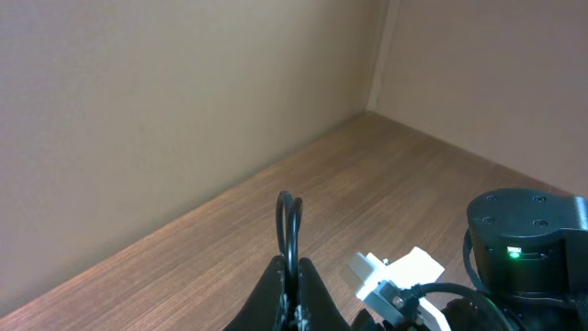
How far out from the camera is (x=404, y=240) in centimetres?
56.0

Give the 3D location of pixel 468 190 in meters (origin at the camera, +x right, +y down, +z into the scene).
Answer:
(0.397, 0.056, 0.677)

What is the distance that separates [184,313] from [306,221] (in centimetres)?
26.4

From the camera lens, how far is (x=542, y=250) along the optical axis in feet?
0.594

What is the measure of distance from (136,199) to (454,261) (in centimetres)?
56.8

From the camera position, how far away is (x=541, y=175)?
2.349 ft

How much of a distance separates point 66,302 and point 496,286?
1.807ft

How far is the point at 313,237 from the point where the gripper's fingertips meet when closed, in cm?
47.3

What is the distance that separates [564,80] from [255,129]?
66.2 centimetres

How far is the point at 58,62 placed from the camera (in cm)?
35.2

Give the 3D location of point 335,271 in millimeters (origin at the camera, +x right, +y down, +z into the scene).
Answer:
(70, 178, 501)

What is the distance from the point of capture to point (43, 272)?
45.3 centimetres

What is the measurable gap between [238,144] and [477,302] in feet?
1.667

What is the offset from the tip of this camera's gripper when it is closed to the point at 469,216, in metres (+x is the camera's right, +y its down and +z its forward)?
(0.126, 0.002, 0.116)

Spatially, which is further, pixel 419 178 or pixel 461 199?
pixel 419 178

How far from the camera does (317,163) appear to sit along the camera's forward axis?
2.421 feet

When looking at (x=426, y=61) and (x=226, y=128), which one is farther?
(x=426, y=61)

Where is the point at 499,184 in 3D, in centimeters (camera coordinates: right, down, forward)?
(48.5, 4.3, 69.9)

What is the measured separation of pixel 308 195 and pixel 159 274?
319mm

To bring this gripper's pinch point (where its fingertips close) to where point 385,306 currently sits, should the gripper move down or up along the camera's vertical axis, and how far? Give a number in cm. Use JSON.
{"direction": "down", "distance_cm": 6.0}

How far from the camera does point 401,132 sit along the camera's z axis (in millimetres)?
872

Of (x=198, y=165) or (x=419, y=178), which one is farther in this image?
(x=419, y=178)

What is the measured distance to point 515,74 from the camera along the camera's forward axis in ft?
2.209

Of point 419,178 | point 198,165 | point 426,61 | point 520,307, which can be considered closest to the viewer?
point 520,307

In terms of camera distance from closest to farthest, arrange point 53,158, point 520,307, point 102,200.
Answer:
point 520,307 < point 53,158 < point 102,200

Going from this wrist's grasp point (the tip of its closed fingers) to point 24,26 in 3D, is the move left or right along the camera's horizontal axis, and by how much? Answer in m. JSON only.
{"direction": "left", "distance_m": 0.289}

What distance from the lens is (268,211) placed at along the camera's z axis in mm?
605
